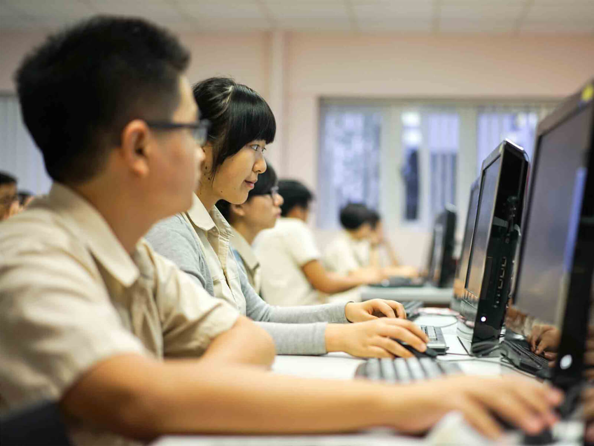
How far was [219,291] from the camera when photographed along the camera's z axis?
1.37m

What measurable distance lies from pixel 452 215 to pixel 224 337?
7.25 ft

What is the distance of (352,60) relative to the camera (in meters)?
5.49

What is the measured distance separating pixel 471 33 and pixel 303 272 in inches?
131

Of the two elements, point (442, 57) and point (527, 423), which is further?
point (442, 57)

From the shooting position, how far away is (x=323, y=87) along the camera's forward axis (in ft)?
18.1

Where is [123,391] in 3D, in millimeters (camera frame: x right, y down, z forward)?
(-186, 180, 625)

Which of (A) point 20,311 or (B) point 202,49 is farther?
(B) point 202,49

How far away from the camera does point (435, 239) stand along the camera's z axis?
3801mm

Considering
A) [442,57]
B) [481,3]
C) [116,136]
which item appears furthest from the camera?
[442,57]

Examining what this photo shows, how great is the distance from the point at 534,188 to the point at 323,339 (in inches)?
20.2

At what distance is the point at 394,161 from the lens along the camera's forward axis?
5.48 m

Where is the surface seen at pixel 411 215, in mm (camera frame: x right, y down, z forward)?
(1081, -68, 5512)

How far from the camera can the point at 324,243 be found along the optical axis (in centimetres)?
560

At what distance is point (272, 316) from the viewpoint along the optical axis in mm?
1562

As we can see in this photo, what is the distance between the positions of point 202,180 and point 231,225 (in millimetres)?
912

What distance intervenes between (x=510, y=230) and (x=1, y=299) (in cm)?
97

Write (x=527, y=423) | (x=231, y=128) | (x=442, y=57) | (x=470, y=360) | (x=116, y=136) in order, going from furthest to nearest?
1. (x=442, y=57)
2. (x=231, y=128)
3. (x=470, y=360)
4. (x=116, y=136)
5. (x=527, y=423)

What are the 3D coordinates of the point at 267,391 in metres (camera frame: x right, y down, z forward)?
(-0.03, 0.19, 0.66)

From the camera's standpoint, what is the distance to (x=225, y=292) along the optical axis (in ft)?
4.57

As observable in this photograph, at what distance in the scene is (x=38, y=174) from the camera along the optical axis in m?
5.64

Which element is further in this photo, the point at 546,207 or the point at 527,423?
the point at 546,207

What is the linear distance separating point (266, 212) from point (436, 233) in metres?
1.67
